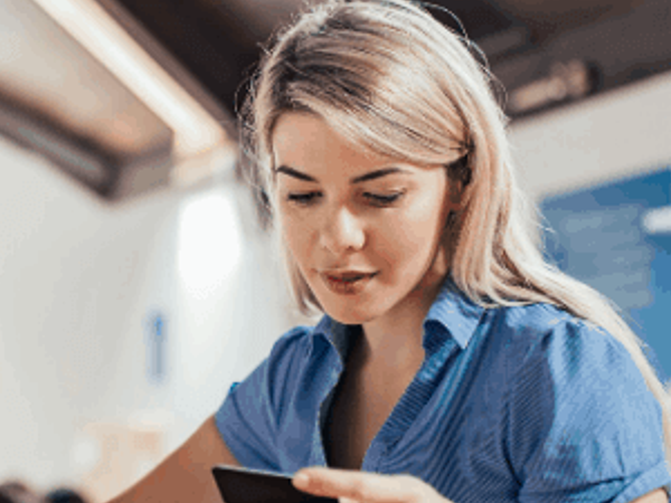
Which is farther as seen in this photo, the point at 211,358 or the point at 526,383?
the point at 211,358

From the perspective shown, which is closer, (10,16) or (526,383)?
(526,383)

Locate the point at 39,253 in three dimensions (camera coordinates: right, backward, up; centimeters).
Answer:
(-175, -818, -1)

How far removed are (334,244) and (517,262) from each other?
0.62ft

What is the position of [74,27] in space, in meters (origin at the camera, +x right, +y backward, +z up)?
(-1.29, -6.89, 1.12)

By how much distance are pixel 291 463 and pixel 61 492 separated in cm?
510

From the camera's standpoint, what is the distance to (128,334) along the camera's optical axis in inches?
299

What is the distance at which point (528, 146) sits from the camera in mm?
5042

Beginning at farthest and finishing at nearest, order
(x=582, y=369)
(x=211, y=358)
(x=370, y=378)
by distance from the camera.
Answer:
(x=211, y=358) → (x=370, y=378) → (x=582, y=369)

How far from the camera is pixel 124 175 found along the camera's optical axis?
7771 millimetres

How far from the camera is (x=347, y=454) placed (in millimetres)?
1380

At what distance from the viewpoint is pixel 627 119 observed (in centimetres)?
455

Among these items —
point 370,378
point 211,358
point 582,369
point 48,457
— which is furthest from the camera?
point 48,457

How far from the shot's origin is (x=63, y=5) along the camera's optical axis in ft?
22.2

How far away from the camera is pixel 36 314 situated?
8.15 meters

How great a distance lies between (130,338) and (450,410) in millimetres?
6465

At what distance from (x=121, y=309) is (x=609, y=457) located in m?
6.69

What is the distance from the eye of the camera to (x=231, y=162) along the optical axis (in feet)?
21.5

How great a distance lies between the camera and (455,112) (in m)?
1.23

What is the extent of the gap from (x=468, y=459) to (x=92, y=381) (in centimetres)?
685

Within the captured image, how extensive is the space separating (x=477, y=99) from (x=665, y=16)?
3.34 metres

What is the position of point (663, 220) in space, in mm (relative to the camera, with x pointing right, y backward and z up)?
(884, -4014, 86)

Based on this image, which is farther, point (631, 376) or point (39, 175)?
point (39, 175)
